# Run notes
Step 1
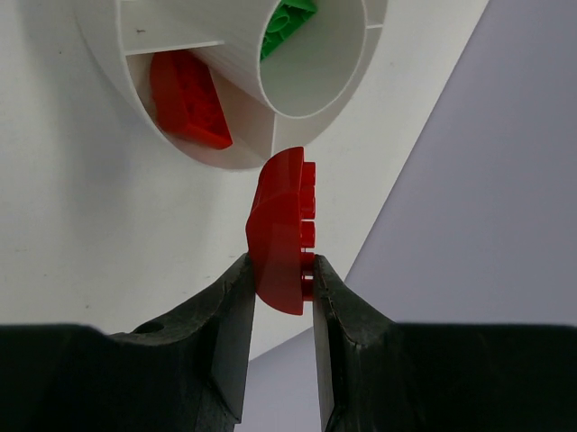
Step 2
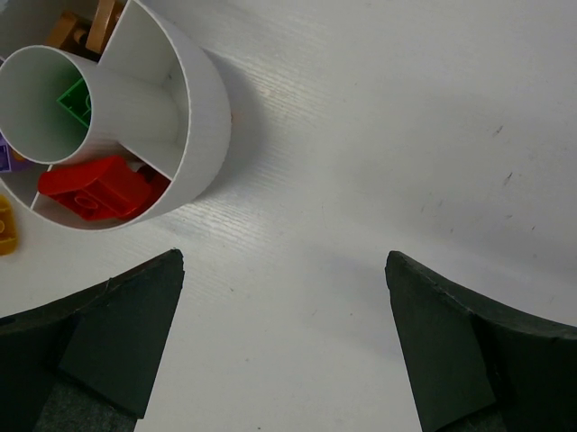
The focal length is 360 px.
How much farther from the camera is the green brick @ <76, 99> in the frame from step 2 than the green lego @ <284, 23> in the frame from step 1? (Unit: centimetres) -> 4.2 cm
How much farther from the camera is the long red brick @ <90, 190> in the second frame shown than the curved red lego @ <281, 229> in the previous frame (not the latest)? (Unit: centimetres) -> 7.1 cm
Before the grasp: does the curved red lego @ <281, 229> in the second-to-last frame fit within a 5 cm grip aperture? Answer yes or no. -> yes
